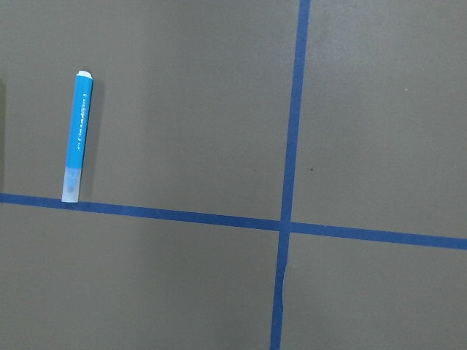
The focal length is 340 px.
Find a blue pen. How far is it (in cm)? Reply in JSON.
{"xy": [83, 83], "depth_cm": 33.9}
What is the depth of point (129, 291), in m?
0.34
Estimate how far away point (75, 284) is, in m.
0.35
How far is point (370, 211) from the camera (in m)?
0.32
